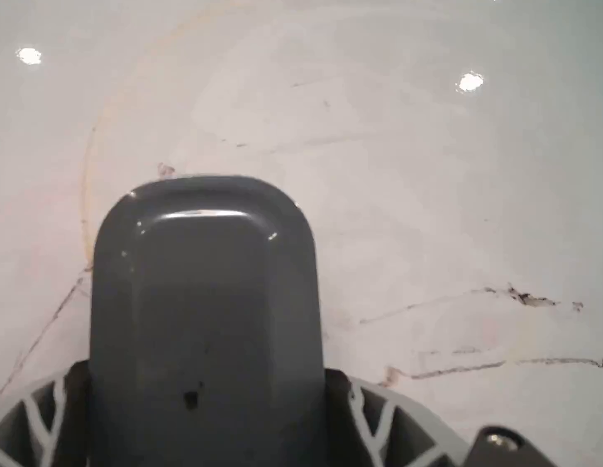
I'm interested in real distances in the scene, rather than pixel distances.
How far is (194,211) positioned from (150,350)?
0.112 ft

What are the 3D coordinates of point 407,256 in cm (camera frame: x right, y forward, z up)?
(3.4, 13.5, -0.7)

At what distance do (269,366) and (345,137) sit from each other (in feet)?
0.272

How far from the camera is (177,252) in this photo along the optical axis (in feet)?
0.295

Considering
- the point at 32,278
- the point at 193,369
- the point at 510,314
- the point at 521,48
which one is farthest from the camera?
the point at 521,48

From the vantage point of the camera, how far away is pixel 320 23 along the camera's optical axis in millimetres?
153

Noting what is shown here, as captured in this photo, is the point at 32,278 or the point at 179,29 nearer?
the point at 32,278

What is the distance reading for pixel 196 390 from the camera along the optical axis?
0.089 meters

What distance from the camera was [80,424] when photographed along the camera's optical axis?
8.1 centimetres

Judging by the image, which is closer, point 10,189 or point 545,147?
point 10,189

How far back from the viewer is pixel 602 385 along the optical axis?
0.442 ft

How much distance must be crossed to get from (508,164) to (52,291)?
0.160 meters

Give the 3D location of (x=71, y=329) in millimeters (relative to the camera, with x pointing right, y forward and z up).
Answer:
(-70, 113, -30)

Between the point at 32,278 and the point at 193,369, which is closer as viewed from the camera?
the point at 193,369

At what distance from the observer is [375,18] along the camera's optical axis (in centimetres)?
15.7

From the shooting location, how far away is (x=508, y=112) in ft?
0.507

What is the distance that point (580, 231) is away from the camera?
0.483ft

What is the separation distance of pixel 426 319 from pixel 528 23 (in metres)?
0.132

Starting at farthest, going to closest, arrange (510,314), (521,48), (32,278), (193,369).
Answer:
(521,48) → (510,314) → (32,278) → (193,369)

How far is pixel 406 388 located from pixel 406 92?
100 millimetres

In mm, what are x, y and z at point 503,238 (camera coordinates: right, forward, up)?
(68, 141, -1)

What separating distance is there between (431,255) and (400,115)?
0.163 feet

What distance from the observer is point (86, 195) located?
0.124 meters
